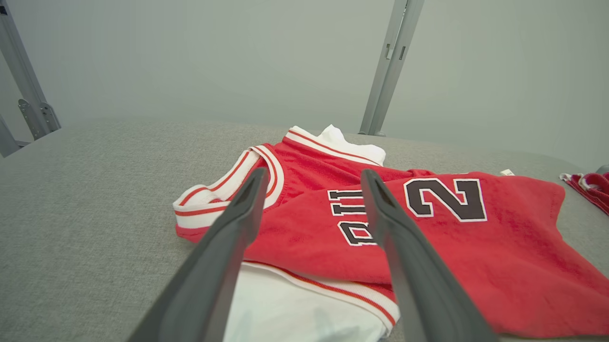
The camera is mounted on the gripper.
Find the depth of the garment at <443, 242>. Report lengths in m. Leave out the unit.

0.213

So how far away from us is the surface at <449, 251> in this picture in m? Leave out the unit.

0.206

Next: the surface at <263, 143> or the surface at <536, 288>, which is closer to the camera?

surface at <536, 288>

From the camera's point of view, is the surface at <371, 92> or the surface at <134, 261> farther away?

surface at <371, 92>

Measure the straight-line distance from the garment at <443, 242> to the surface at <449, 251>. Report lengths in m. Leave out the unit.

0.010

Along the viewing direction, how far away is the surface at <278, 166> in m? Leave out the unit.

0.282

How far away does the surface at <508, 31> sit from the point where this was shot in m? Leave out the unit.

0.606

